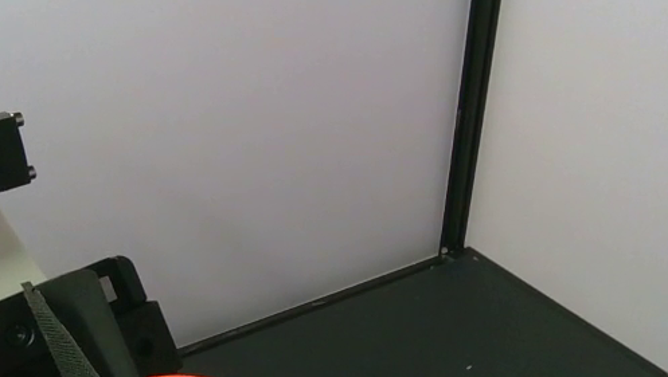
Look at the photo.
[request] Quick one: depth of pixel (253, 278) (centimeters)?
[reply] Roughly 80.6 centimeters.
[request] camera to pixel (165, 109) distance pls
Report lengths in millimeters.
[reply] Looks like 640 millimeters.
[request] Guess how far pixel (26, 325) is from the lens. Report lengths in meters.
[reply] Somewhere near 0.148 meters.
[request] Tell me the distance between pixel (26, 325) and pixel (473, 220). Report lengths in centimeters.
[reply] Somewhere around 86.5 centimeters.
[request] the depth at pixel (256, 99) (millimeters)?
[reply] Estimated at 698 millimeters.
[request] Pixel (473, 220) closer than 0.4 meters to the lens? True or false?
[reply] False.
